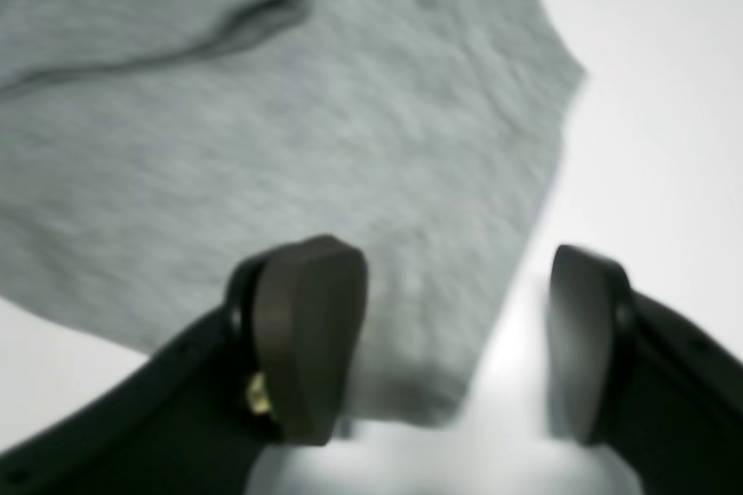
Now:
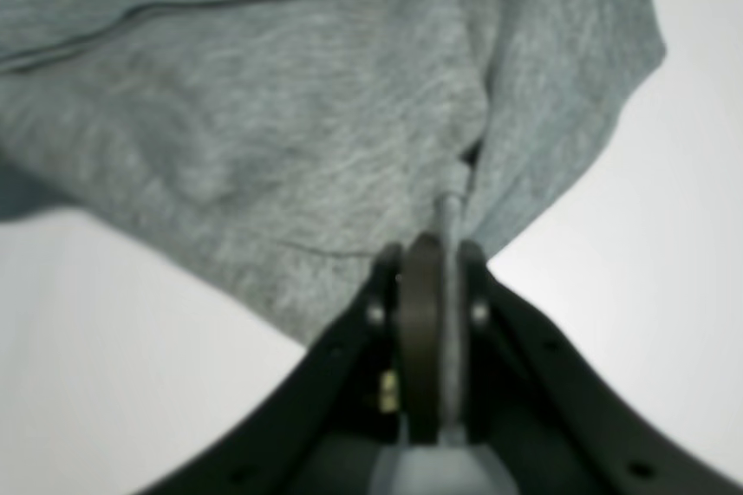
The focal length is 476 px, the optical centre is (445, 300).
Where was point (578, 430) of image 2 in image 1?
on the gripper
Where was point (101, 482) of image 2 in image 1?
out of view
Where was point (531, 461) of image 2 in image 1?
on the gripper
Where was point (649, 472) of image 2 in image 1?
on the gripper
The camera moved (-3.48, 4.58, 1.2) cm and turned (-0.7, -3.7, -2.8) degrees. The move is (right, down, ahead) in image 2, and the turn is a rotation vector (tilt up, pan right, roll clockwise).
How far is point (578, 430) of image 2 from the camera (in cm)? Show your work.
Same point in image 1: it moves with the camera, so can't triangulate
Depth by eye ≈ 6.3 cm
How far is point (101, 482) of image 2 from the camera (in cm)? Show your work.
Same point in image 1: out of view, so can't triangulate
Depth by eye ≈ 13.1 cm
